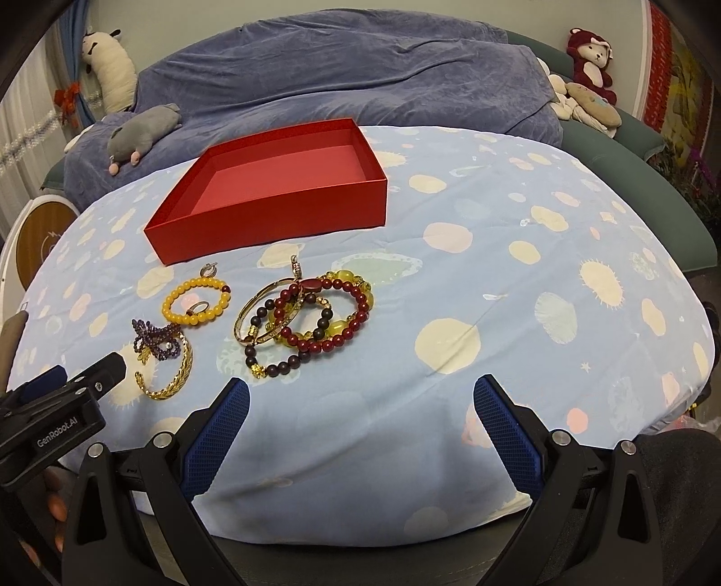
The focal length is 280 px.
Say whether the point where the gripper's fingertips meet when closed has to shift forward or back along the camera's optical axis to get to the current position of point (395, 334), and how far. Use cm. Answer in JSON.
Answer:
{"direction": "forward", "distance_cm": 5.8}

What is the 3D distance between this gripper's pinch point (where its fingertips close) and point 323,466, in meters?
0.06

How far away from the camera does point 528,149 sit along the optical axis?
429mm

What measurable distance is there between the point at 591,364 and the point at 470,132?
0.51m

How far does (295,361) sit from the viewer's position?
0.564 feet

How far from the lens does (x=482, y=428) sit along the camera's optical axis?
0.467 feet

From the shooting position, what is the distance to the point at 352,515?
0.12m

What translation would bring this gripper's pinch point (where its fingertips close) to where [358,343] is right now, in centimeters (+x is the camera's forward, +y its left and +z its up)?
(5.5, 0.4, 1.0)

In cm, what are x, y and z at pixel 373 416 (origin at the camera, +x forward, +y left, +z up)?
(15.3, -0.7, -6.5)

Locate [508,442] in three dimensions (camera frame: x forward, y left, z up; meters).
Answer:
(0.079, -0.051, -0.048)

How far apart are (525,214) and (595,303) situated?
134mm

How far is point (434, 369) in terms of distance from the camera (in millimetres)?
169

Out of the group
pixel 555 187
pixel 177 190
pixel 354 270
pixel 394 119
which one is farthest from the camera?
pixel 394 119

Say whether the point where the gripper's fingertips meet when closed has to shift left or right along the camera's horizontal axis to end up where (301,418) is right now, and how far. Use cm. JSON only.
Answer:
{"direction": "left", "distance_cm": 3.7}

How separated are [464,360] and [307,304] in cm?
11.9

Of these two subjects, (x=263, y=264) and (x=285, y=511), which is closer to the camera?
(x=285, y=511)

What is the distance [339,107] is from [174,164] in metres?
0.64

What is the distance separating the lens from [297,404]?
15.9cm

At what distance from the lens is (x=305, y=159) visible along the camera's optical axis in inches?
14.75

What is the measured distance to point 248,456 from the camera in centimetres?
13.8

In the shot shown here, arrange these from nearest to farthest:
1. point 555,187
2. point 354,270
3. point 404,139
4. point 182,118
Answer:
point 354,270
point 555,187
point 404,139
point 182,118

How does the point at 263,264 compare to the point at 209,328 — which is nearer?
the point at 209,328

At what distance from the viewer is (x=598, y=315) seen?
0.18m

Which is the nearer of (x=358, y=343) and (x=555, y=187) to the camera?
(x=358, y=343)

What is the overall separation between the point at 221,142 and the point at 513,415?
3.520 feet

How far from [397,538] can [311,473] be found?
6.1 cm

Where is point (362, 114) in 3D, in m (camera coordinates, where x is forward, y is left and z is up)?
(0.790, 0.000, 0.637)
